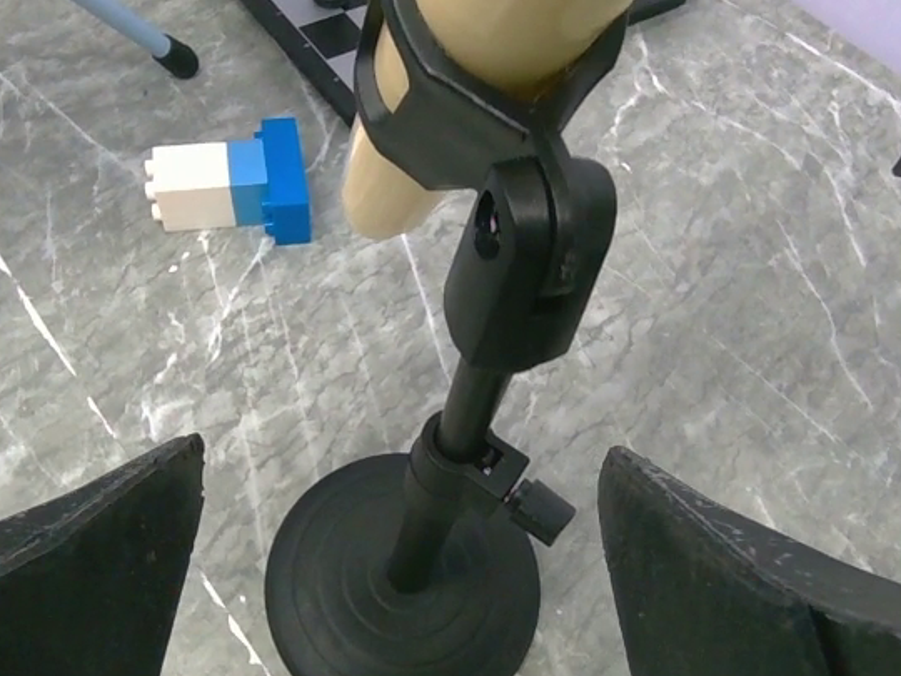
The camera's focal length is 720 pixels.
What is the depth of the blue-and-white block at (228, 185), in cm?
36.2
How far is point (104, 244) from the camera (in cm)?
38.1
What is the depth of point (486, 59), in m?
0.110
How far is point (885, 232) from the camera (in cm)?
45.2
